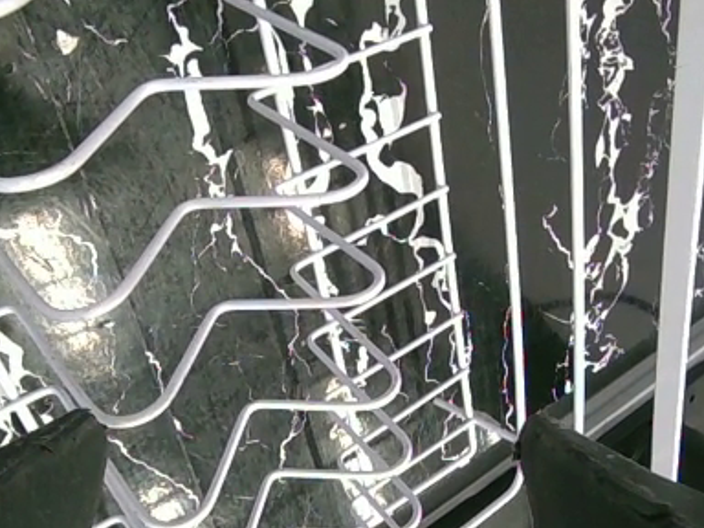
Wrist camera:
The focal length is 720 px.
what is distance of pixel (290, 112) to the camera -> 26.0 cm
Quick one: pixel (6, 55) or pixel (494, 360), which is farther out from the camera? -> Pixel (494, 360)
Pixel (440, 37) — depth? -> 29.0 cm
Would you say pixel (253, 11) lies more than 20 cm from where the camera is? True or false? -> True
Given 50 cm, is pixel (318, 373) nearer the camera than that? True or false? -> True
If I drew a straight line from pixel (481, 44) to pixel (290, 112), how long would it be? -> 9.3 cm
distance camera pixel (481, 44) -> 30.3 cm
